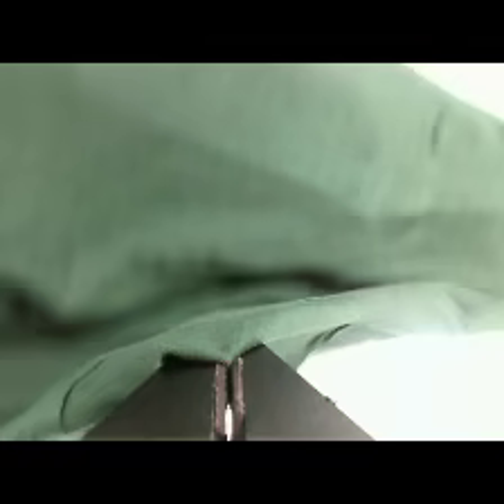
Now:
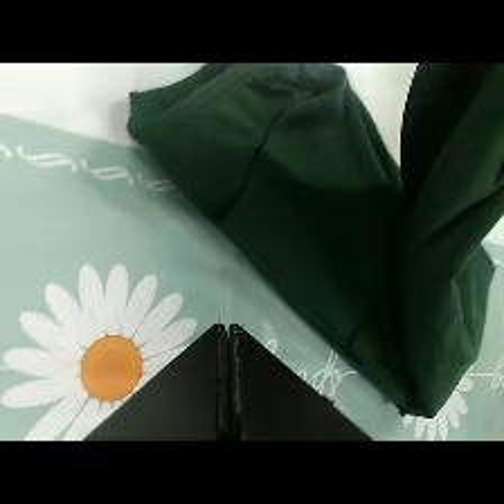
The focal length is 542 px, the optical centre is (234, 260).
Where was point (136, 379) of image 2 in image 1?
out of view
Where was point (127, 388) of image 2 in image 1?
out of view
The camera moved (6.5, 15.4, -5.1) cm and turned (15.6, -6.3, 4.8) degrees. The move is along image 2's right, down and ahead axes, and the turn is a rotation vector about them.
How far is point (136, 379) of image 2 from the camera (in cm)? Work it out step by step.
Same point in image 1: out of view, so can't triangulate
Depth by eye ≈ 31.4 cm
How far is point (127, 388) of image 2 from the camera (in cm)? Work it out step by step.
Same point in image 1: out of view, so can't triangulate
Depth by eye ≈ 31.0 cm
